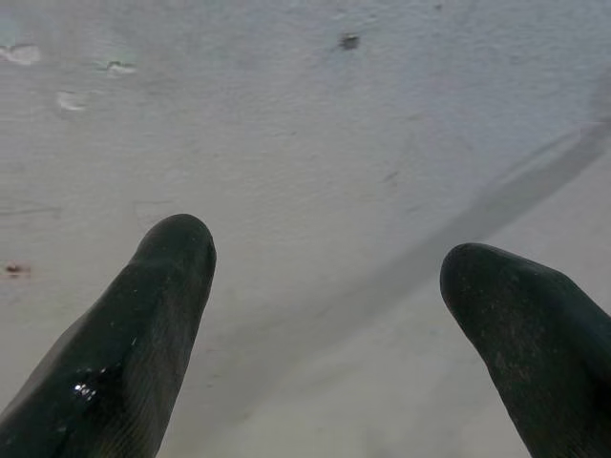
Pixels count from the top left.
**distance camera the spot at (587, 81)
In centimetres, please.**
18.6 cm.

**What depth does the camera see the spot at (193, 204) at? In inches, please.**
8.3 in.

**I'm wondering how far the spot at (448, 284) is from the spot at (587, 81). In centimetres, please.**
15.5 cm.

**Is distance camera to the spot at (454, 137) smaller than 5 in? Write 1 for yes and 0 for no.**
0

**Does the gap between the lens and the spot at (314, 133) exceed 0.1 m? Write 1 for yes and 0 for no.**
1

